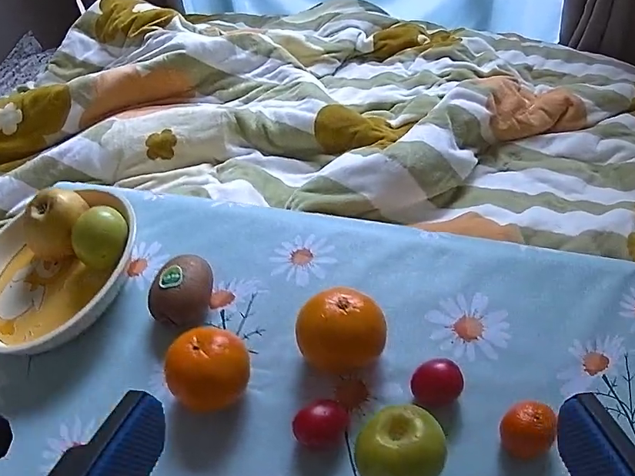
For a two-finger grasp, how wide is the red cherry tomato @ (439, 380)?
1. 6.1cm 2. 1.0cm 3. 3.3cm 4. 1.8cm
3
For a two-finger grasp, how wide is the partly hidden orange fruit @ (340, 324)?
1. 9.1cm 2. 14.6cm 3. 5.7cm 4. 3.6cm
3
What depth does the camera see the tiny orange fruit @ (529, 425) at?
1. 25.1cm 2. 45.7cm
1
